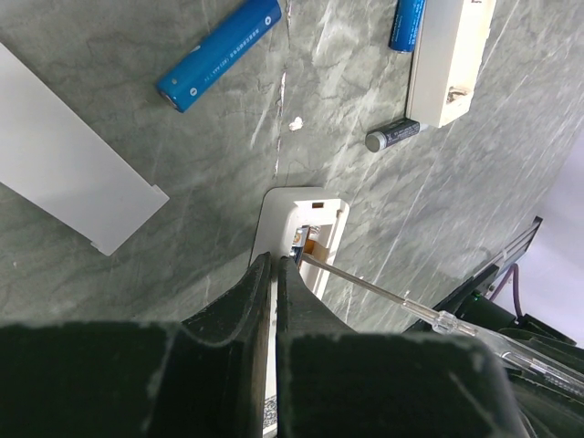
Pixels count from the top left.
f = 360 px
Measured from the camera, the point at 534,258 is 68.8 centimetres away.
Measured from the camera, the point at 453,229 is 33.8 centimetres away.
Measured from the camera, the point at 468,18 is 15.5 centimetres away.
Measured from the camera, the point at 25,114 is 8.2 centimetres away.
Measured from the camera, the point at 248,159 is 13.6 centimetres away.
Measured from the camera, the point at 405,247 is 28.1 centimetres away.
